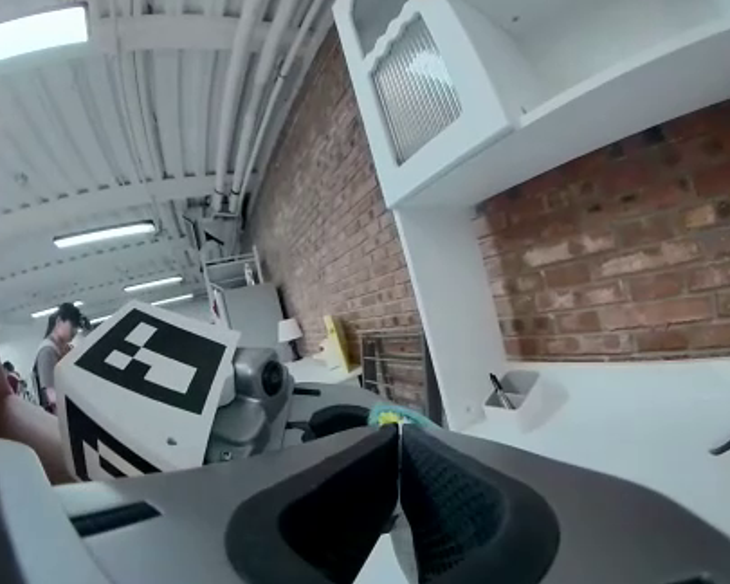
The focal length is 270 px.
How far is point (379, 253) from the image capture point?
1168 mm

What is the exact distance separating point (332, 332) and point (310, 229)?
71.7cm

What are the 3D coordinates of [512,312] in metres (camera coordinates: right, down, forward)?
(0.404, 0.057, 0.678)

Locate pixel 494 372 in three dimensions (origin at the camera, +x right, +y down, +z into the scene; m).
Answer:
(0.319, 0.202, 0.612)

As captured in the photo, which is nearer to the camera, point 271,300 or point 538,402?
point 538,402

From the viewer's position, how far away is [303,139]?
161.7 centimetres

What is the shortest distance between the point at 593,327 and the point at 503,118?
1.665 ft

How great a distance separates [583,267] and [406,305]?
678 millimetres

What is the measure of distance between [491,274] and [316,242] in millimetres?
1239

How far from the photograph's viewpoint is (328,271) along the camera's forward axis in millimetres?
1637

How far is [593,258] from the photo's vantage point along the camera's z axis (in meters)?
0.47

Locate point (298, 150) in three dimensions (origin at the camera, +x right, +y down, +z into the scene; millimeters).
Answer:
(-466, -951, 1726)

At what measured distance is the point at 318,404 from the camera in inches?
5.99

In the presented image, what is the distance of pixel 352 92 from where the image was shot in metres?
1.09

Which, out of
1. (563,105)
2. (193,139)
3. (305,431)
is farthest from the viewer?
(193,139)

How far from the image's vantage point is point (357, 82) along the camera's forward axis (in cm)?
53.7

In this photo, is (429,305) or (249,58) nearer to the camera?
(429,305)

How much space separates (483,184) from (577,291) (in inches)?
13.06

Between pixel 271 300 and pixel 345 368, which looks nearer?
pixel 345 368

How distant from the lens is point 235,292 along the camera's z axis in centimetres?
241.2

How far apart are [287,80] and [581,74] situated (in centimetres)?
175.6

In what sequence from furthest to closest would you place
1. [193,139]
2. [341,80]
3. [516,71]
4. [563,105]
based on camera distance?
[193,139]
[341,80]
[516,71]
[563,105]

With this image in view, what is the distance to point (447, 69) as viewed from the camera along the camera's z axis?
337 millimetres
